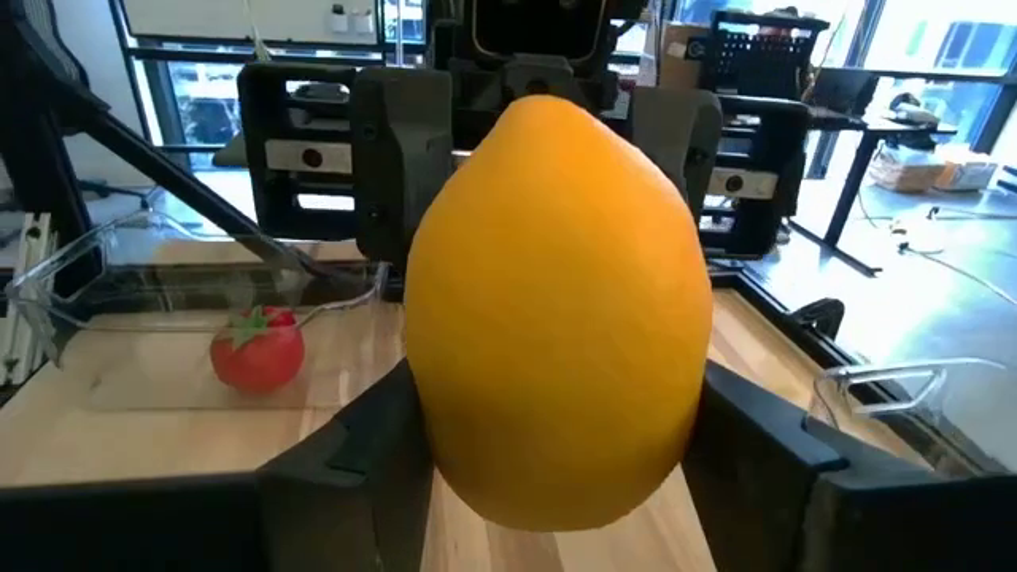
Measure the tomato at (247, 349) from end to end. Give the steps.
Actual span: about 7.4 cm
Opposite edges: (210, 349), (304, 349)
Apparent span = 304 - 210 = 94 px
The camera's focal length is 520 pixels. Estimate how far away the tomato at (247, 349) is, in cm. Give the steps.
Depth = focal length * actual span / apparent span = 520 * 7.4 / 94 = 40.9 cm
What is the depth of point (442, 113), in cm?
15.5
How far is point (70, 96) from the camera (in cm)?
45.0
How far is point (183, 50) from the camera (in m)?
2.935
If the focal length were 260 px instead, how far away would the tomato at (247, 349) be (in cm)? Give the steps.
Depth = focal length * actual span / apparent span = 260 * 7.4 / 94 = 20.5 cm
